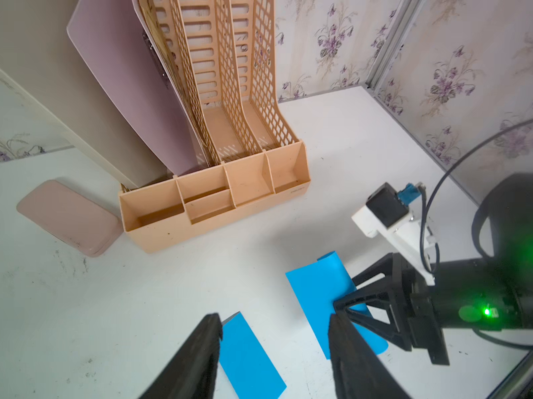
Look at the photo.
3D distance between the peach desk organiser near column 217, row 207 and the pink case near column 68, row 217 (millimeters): 241
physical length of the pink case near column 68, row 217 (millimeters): 169
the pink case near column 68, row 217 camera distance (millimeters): 372
